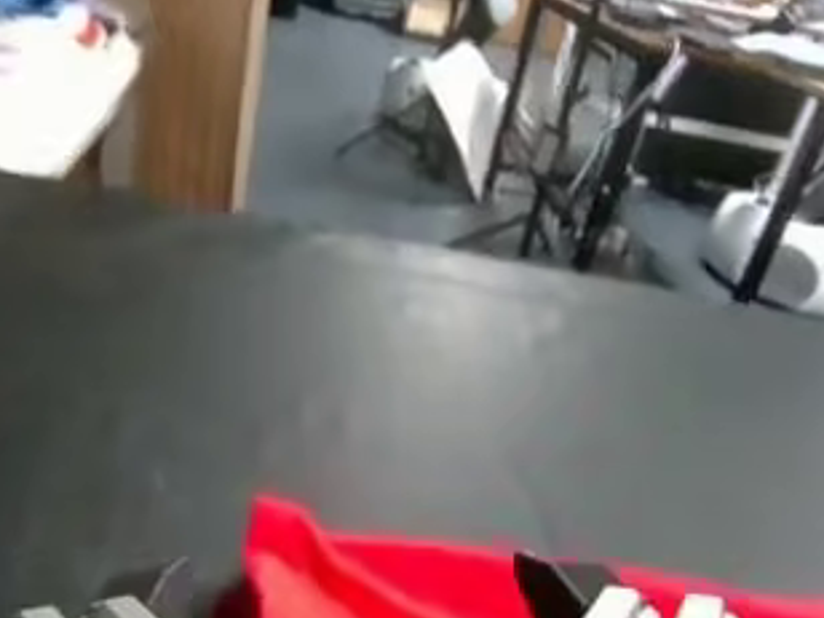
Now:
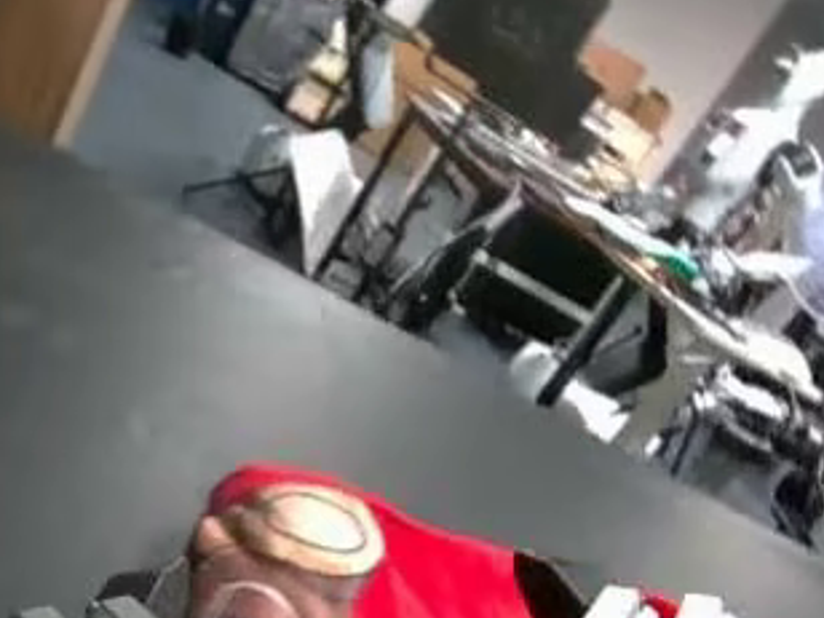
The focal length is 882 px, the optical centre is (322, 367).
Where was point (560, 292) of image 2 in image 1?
[748, 128]
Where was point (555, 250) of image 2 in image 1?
[733, 91]
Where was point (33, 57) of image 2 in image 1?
[192, 108]
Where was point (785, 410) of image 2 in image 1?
out of view
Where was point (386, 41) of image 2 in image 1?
out of view
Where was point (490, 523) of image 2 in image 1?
[782, 466]
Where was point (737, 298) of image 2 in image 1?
out of view
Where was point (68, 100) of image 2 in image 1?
[236, 139]
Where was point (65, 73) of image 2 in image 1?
[226, 115]
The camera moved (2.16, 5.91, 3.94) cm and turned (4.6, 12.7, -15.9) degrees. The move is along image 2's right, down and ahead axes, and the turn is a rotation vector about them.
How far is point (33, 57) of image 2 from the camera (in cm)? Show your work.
Same point in image 1: (192, 108)
Lens distortion: small
Corrected for the turn = (192, 108) rotated by (-4.6, -12.7, 15.9) degrees = (60, 118)
Parallax in y = 118 - 57 = 61 px
Pixels from centre = 118 - 367 = -249 px
Depth = (focal length × move down - pixels from centre × move ahead) / parallax = (882 × 5.91 - (-249) × 3.94) / 61 = (5212.62 - (-981.06)) / 61 = 6193.68 / 61 = 101.5 cm
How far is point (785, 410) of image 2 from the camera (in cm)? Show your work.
Same point in image 1: out of view, so can't triangulate
Depth ≈ 206.8 cm
